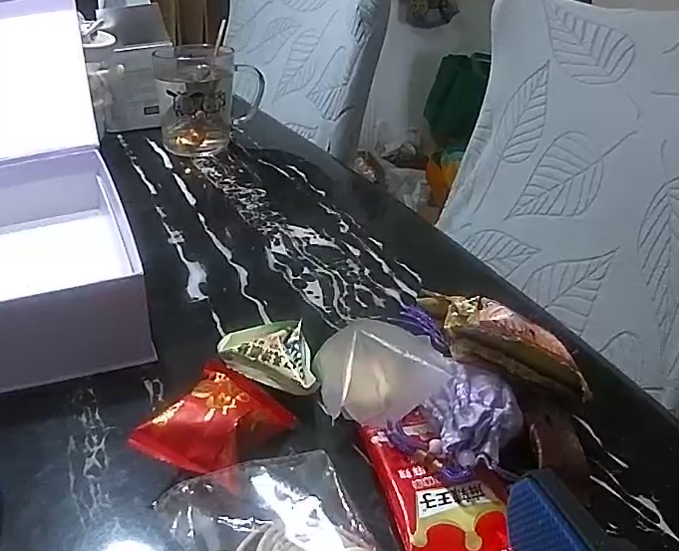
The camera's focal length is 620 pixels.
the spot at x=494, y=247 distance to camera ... 71.1 cm
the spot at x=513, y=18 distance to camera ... 69.3 cm
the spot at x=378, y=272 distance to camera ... 44.0 cm
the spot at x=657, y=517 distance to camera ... 25.8 cm
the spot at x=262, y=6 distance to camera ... 100.3 cm
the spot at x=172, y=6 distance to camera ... 118.6 cm
